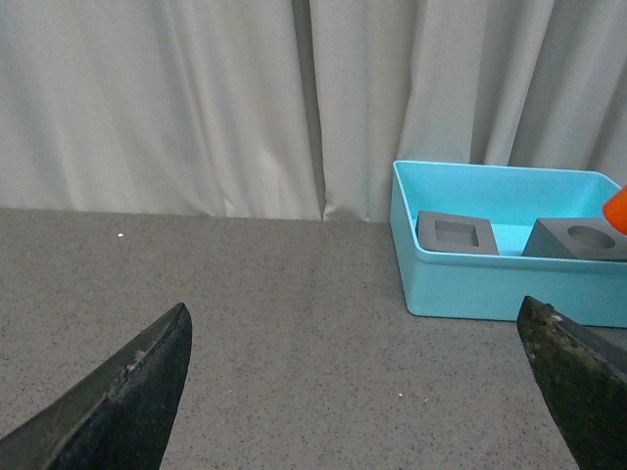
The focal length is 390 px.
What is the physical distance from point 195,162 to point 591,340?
59.3cm

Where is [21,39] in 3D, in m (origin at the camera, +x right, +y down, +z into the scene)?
(-0.385, -0.265, 0.512)

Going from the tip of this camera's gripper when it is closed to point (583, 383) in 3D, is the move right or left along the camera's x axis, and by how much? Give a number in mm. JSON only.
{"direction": "right", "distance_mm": 44}

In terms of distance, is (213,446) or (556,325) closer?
(556,325)

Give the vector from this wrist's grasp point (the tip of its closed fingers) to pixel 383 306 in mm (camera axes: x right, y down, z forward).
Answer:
(77, 63, 380)

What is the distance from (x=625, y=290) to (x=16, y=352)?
0.65 m

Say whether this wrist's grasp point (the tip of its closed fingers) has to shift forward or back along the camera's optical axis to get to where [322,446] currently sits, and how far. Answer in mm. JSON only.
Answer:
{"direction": "forward", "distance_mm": 234}

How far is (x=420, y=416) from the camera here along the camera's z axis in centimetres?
36.1

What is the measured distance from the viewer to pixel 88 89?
21.39 inches

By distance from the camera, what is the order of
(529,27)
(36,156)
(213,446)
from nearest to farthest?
1. (213,446)
2. (529,27)
3. (36,156)

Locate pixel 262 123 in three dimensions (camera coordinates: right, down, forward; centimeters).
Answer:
(-7.4, -17.0, 57.0)

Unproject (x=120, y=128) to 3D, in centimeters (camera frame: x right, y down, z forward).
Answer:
(-28.2, -16.5, 57.1)

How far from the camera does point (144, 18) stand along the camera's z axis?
1.623 feet

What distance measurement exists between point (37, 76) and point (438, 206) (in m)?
0.62

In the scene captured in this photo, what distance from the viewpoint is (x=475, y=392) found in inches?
15.13

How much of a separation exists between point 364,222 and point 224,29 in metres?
0.35

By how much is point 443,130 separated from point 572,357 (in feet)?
1.77

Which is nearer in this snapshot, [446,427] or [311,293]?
[446,427]

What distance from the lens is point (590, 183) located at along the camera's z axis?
605mm

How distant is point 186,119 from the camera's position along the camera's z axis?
569 mm

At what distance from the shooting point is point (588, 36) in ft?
1.64

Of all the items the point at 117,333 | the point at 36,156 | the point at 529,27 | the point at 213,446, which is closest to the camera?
the point at 213,446

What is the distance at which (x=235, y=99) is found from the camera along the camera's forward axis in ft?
1.80

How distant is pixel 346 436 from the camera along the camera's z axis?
0.34 metres

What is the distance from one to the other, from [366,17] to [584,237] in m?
0.39

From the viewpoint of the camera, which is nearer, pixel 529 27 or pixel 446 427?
pixel 446 427

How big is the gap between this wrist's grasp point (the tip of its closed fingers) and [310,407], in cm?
29.8
